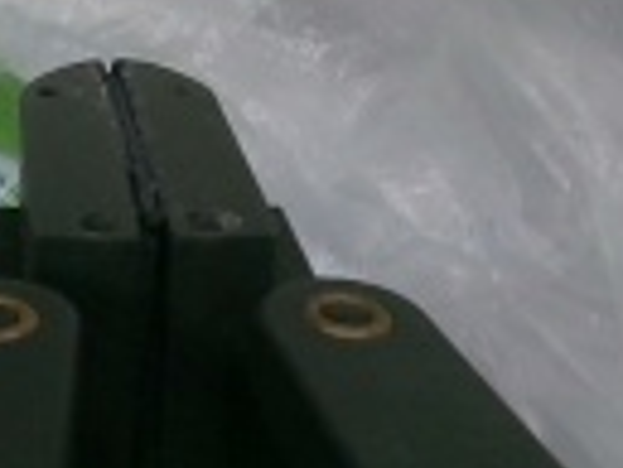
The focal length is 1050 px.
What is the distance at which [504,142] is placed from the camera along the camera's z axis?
17.8 cm

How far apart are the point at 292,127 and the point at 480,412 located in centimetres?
11.1

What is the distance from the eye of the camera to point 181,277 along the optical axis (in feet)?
0.262

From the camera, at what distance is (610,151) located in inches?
7.05

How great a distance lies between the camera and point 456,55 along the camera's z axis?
0.183m

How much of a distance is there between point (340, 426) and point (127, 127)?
0.042m

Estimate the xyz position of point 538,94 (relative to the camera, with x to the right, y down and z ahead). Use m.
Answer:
(0.035, -0.023, 0.181)

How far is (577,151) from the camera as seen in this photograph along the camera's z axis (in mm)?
179

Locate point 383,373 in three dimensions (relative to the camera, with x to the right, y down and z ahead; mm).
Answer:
(4, 9, 71)

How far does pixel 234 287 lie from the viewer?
0.267 ft

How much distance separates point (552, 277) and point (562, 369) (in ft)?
0.045

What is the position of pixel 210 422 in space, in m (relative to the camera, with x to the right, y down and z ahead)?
(-0.008, 0.015, 0.084)

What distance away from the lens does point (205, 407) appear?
0.274 ft

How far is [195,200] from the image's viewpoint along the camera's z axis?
3.31 inches

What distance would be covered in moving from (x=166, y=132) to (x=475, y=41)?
0.100 meters

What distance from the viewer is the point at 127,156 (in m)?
0.091
